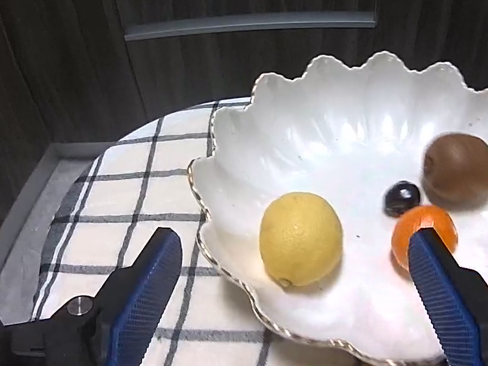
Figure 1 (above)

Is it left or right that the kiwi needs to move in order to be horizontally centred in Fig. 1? left
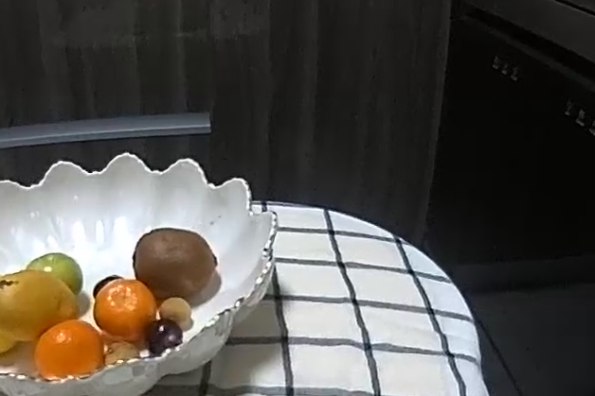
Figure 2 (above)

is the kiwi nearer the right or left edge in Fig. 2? left
